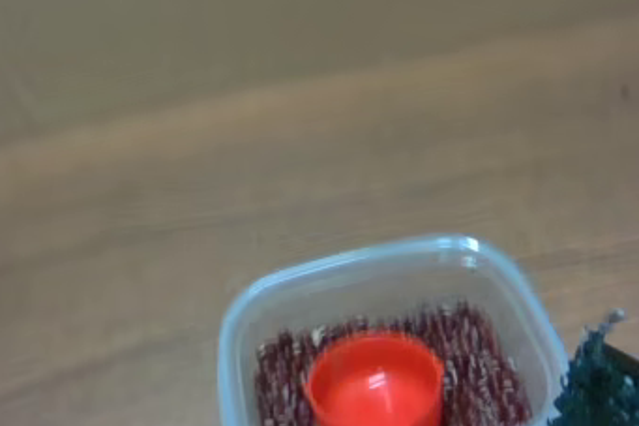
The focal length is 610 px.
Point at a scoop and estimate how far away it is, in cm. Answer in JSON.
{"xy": [373, 385], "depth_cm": 31.3}
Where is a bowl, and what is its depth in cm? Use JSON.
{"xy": [394, 278], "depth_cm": 33.3}
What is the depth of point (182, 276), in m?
0.430
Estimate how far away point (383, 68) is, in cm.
57.0
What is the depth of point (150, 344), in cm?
39.4
